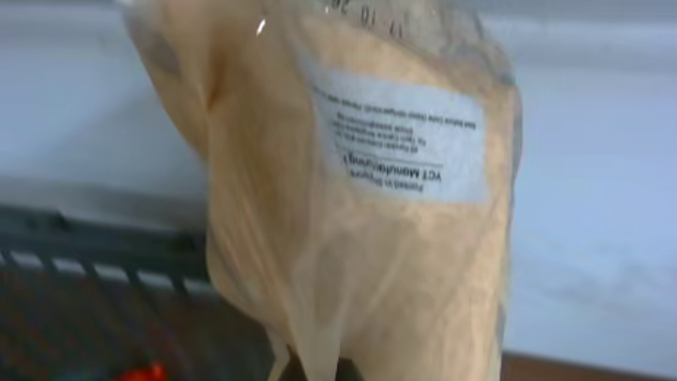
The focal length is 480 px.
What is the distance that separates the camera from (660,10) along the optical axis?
0.246 m

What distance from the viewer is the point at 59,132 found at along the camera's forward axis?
1.294ft

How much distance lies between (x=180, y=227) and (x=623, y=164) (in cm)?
37.4

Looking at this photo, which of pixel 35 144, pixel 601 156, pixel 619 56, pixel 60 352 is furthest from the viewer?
pixel 60 352

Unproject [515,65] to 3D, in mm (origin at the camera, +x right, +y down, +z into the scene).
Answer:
(100, -71, 275)

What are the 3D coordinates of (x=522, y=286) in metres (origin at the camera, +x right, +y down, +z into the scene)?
(0.165, 0.086, 0.428)

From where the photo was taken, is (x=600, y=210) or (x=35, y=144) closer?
(x=600, y=210)

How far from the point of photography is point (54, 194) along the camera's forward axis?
463 mm

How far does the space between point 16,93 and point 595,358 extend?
600mm

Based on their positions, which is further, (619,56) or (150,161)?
(150,161)

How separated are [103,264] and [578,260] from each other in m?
0.363

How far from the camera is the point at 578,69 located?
0.880ft

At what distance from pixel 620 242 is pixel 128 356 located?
0.448 metres

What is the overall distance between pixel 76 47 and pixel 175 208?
0.166 meters

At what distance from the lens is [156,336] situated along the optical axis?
41.0 cm

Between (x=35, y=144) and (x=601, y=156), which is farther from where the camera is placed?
(x=35, y=144)

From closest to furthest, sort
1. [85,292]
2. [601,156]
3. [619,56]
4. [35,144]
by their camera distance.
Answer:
1. [619,56]
2. [601,156]
3. [85,292]
4. [35,144]

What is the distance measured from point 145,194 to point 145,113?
0.326 feet

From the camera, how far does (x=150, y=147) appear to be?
38.6 centimetres

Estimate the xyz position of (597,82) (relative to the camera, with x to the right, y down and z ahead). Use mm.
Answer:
(145, -60, 271)

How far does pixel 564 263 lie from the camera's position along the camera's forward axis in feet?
1.276

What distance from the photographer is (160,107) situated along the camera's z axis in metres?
0.352

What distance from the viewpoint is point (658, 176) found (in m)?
0.305
